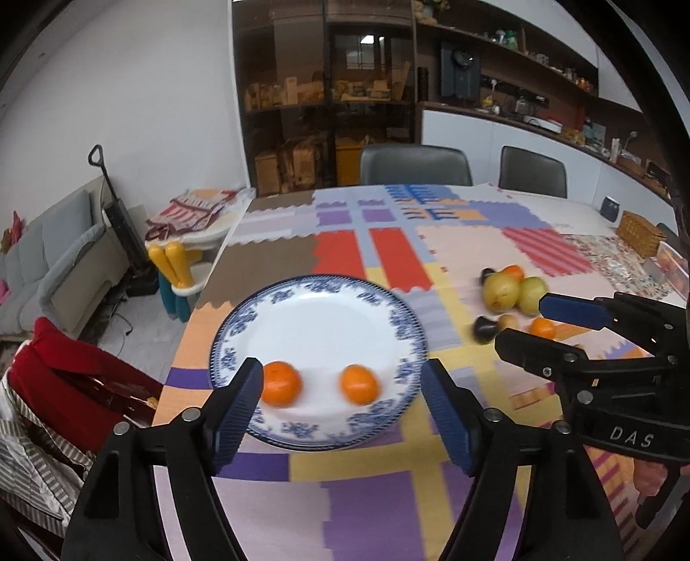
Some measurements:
Operator: Work out whether the point at (434,432) or the blue-rimmed plate at (319,319) is the more distant one.
Robot: the blue-rimmed plate at (319,319)
Operator: Could you figure out which of the point at (467,329) and the point at (458,368) is farther away?
Robot: the point at (467,329)
Operator: I want to know how far the point at (375,131) is from the camera. Round it.
Robot: 48 inches
Operator: Is the point at (154,288) less than 30 inches from the camera?
Robot: no
Operator: The point at (347,408) and the point at (404,300): which one is nearer to the camera?
Robot: the point at (347,408)
Operator: I need the actual distance from the point at (467,329) to the blue-rimmed plate at (319,319), not the on-screen one. Round it.
Robot: 7 inches
Operator: If you stretched a string from the point at (458,368) straight to the point at (404,300), how long would it be? Round it.
Robot: 4 inches
